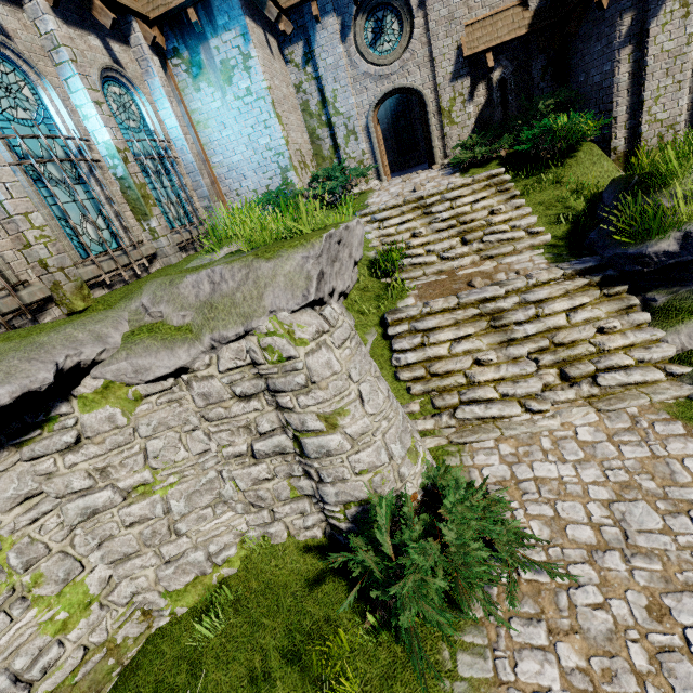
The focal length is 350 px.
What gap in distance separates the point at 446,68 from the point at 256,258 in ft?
38.2

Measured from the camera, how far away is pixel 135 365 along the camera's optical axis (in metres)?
4.35

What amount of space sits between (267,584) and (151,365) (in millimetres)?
3548

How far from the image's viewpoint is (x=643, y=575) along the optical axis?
4.09m

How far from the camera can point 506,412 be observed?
20.4ft

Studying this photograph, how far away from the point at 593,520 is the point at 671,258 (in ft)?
16.2

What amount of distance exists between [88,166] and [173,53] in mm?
5523

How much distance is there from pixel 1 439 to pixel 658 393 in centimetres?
955

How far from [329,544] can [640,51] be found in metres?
13.3

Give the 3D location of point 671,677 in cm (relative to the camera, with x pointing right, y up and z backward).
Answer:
(313, -318, -334)

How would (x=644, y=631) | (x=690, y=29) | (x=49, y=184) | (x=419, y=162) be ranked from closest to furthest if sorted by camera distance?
(x=644, y=631) < (x=49, y=184) < (x=690, y=29) < (x=419, y=162)

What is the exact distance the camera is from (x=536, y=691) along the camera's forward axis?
11.3 feet

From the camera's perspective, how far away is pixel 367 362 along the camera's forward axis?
16.2 feet

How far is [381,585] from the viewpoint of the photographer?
3768 mm

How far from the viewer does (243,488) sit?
16.7ft

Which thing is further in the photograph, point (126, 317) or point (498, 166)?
point (498, 166)

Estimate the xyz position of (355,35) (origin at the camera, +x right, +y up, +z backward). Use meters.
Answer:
(0.31, 10.56, -11.75)

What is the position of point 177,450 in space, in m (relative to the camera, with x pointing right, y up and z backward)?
(-2.35, -1.45, -4.80)

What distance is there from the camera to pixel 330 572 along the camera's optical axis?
4941 mm

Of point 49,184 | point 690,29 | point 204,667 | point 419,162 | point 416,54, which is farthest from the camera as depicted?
point 419,162

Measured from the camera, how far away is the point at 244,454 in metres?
4.97

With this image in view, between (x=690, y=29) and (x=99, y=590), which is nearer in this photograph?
(x=99, y=590)

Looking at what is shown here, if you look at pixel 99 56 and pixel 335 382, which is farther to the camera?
pixel 99 56
